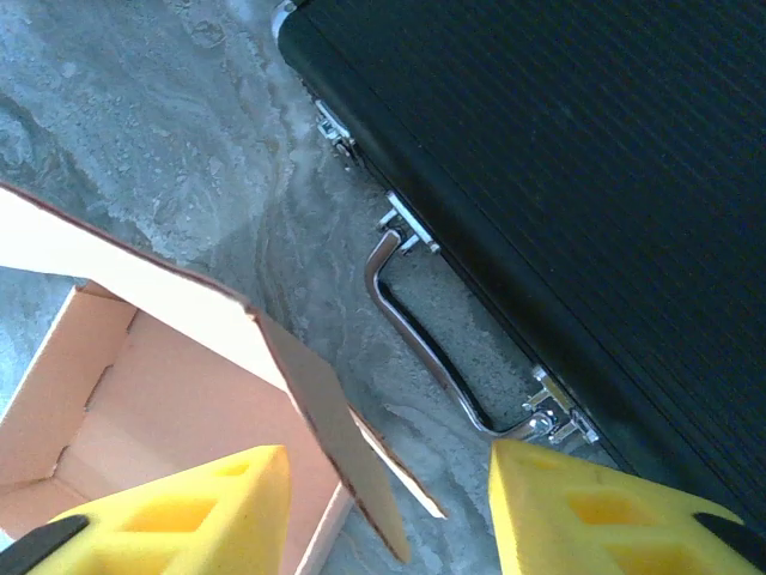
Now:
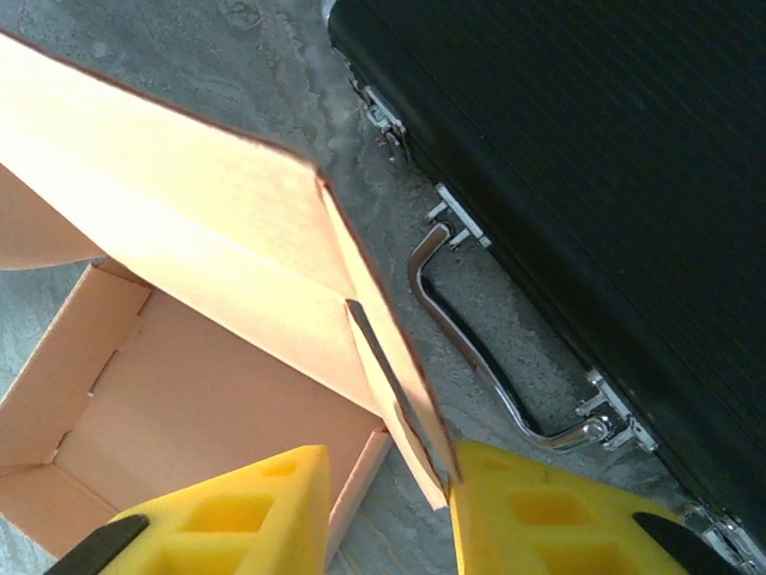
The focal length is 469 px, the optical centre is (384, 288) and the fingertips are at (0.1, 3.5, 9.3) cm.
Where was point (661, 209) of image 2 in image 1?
[588, 211]
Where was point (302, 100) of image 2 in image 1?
[264, 114]
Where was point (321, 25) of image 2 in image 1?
[274, 43]
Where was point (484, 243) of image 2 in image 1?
[432, 248]
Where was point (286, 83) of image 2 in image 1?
[249, 98]
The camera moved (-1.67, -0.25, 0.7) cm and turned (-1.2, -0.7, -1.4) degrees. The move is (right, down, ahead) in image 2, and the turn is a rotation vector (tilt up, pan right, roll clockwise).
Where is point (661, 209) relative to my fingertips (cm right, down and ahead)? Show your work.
Same point in image 1: (588, 211)
Lens distortion: small
With the camera's turn undone = (588, 211) rotated by (1.2, 0.7, 1.4) degrees = (598, 206)
Disparity in x = 598 - 661 = -63 px
Pixels from centre = 598 - 384 = 214 px
Depth = (focal length * move right - pixels from centre * move ahead) / disparity = (469 * (-1.67) - 214 * 0.7) / (-63) = (-783.23 - 149.8) / (-63) = -933.03 / (-63) = 14.8 cm
Right of the camera = (x - centre x) * depth / focal length = (661 - 384) * 14.8 / 469 = 8.7 cm
Down from the camera = (y - centre y) * depth / focal length = (209 - 288) * 14.8 / 469 = -2.5 cm
Offset = (right, down, depth) - fingertips = (8.7, -2.5, 14.8) - (0.1, 3.5, 9.3) = (8.6, -6.0, 5.5) cm
Between the fingers? no
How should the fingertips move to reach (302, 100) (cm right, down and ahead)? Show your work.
Same point in image 1: (264, 114)
Lens distortion: small
With the camera's turn undone = (264, 114) rotated by (1.2, 0.7, 1.4) degrees = (274, 100)
Disparity in x = 274 - 302 = -28 px
Pixels from centre = 274 - 384 = -110 px
Depth = (focal length * move right - pixels from centre * move ahead) / disparity = (469 * (-1.67) - (-110) * 0.7) / (-28) = (-783.23 - (-77)) / (-28) = -706.23 / (-28) = 25.2 cm
Right of the camera = (x - centre x) * depth / focal length = (302 - 384) * 25.2 / 469 = -4.4 cm
Down from the camera = (y - centre y) * depth / focal length = (100 - 288) * 25.2 / 469 = -10.1 cm
Offset = (right, down, depth) - fingertips = (-4.4, -10.1, 25.2) - (0.1, 3.5, 9.3) = (-4.5, -13.6, 15.9) cm
Between the fingers? no
